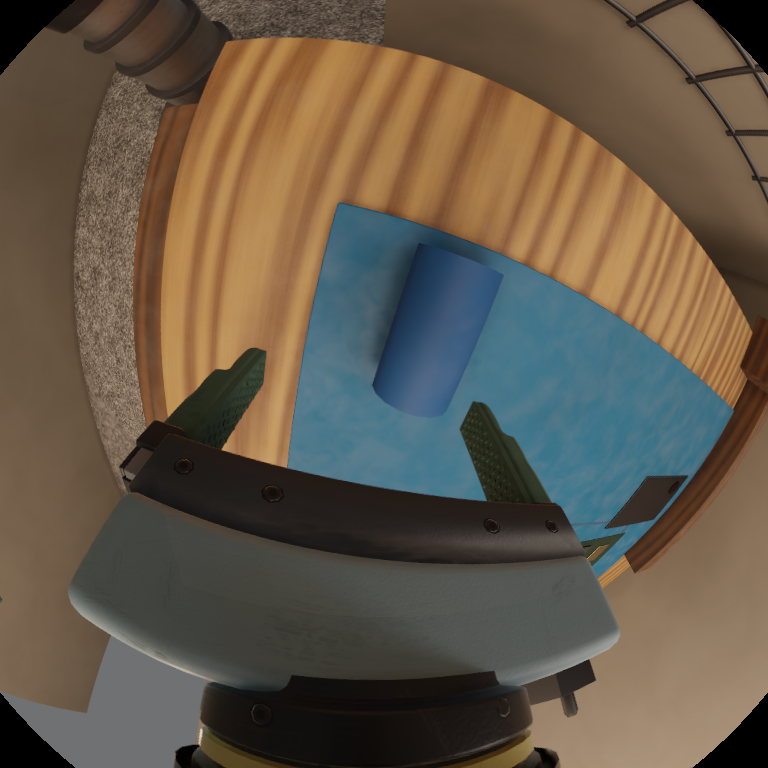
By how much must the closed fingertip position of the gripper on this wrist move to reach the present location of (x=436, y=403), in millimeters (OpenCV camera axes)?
(54, 13, 108)

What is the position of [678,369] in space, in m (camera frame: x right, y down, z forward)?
(0.520, -0.026, 0.339)

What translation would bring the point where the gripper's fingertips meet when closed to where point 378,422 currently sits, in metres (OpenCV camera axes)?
(0.001, 0.043, 0.208)

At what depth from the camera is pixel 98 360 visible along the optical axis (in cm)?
104.5

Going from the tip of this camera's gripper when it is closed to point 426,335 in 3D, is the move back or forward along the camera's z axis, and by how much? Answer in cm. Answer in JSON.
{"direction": "forward", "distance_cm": 7.9}

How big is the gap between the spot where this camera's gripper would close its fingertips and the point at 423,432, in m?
0.232

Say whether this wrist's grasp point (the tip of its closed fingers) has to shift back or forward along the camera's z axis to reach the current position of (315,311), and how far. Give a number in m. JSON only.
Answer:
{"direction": "forward", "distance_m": 0.143}

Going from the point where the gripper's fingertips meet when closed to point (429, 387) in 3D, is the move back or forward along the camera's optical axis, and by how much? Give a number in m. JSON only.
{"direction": "forward", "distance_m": 0.096}

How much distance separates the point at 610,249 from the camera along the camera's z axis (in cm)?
26.7

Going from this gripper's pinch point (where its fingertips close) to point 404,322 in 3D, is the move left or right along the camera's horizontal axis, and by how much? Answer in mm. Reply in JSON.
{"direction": "right", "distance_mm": 24}

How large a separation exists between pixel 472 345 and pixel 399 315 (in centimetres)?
6.7

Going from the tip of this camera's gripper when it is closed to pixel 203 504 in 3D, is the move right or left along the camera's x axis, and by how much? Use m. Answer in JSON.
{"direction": "left", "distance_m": 0.027}

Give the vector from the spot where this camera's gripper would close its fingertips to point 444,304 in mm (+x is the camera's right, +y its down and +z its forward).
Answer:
(54, -65, 66)

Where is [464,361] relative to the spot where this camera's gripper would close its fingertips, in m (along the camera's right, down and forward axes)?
(0.077, -0.024, 0.098)

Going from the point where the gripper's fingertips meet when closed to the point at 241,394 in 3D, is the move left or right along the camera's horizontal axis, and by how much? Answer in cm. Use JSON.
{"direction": "left", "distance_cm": 5.0}

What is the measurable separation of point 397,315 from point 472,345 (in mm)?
69

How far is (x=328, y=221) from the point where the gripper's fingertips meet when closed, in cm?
20.3

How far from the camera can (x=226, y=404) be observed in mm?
97

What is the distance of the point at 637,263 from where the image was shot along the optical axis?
27.2cm

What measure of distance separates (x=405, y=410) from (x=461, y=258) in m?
0.136
